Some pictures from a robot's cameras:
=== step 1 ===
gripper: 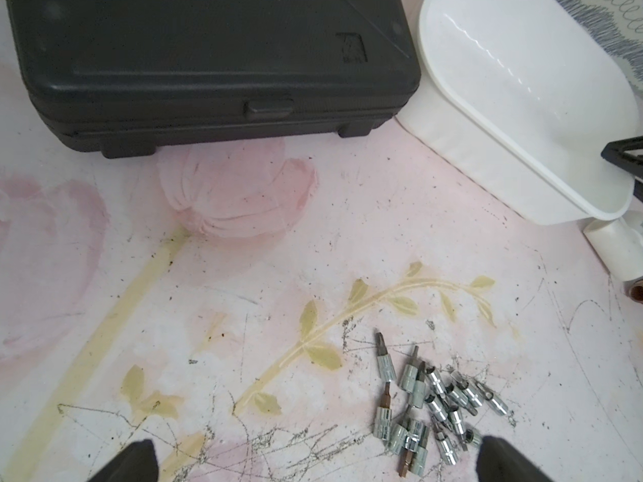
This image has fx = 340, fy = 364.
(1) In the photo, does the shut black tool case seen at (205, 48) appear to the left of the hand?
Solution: yes
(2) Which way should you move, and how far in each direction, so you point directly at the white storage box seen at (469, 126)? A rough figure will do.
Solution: right 12 centimeters / up 6 centimeters
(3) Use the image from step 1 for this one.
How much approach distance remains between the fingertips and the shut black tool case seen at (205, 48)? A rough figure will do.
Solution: roughly 15 centimeters
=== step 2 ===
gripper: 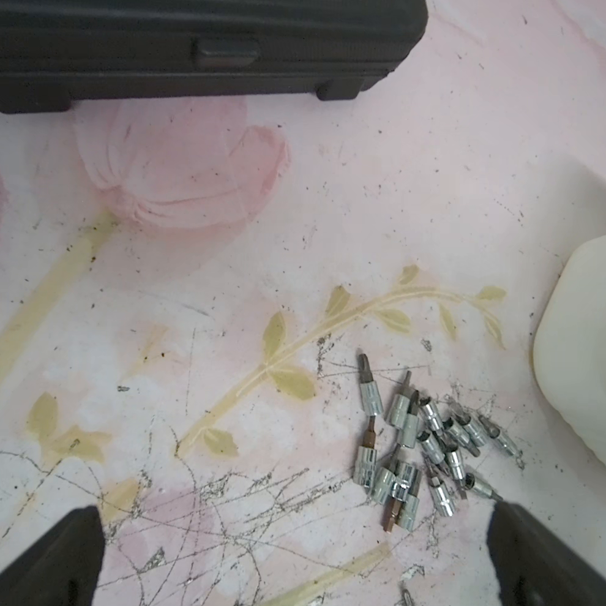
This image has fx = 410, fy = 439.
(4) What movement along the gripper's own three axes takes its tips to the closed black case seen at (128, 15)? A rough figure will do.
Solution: left 6 centimeters / up 11 centimeters / forward 12 centimeters
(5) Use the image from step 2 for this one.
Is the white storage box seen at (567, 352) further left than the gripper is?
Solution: no
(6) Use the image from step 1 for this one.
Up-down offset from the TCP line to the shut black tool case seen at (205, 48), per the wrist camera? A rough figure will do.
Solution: up 10 centimeters
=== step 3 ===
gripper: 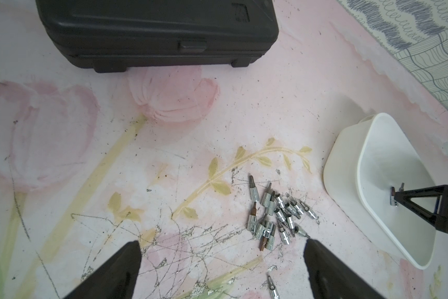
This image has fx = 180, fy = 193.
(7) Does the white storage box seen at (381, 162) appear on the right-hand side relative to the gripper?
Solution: yes
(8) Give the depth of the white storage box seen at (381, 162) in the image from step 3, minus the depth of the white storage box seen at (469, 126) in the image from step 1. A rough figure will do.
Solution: 10 centimeters
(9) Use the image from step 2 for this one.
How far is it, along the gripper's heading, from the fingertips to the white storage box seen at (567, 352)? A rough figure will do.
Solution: roughly 17 centimeters
